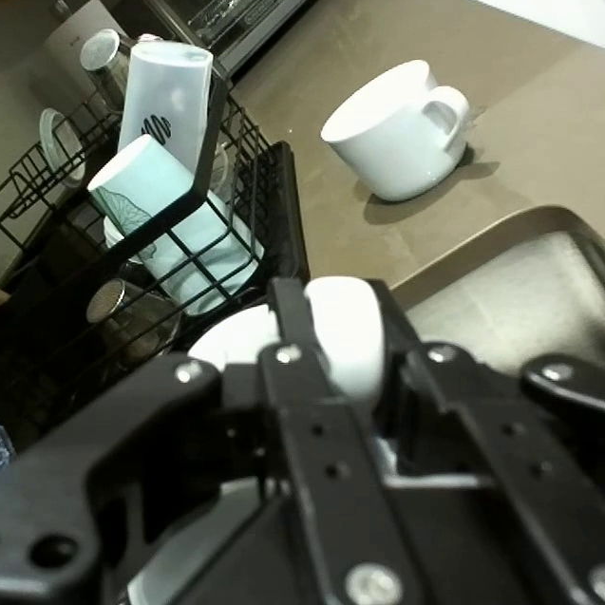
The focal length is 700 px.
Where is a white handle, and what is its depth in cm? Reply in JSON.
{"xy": [444, 95], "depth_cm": 46.6}
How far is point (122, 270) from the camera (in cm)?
58.0
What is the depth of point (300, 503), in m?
0.083
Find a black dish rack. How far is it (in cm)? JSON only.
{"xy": [44, 359], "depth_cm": 59.9}
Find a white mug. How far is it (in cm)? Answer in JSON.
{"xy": [394, 128], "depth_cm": 48.4}
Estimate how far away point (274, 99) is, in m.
1.124
